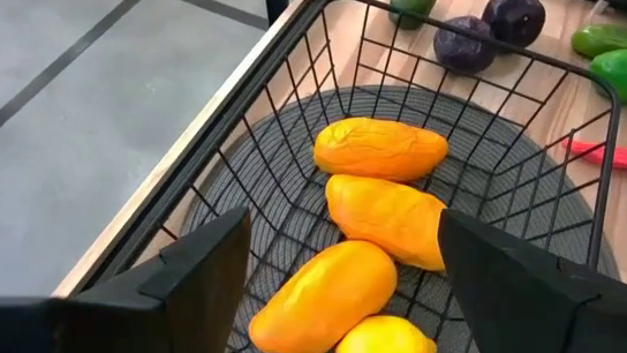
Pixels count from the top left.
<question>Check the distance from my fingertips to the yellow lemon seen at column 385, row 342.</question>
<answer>Looks like 16.6 cm.</answer>
